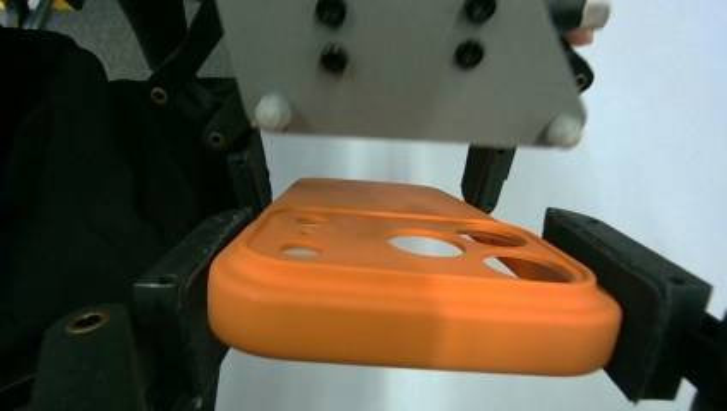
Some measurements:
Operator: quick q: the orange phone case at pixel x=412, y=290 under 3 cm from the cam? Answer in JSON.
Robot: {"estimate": false}
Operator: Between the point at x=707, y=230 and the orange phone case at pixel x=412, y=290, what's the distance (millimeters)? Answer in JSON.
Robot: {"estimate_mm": 306}
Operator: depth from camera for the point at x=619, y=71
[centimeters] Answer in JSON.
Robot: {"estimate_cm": 30.3}
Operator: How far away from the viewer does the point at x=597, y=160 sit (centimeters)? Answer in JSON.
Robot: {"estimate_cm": 27.3}
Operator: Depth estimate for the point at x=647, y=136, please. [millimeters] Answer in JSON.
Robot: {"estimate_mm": 282}
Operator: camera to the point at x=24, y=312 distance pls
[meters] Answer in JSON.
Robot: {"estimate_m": 0.214}
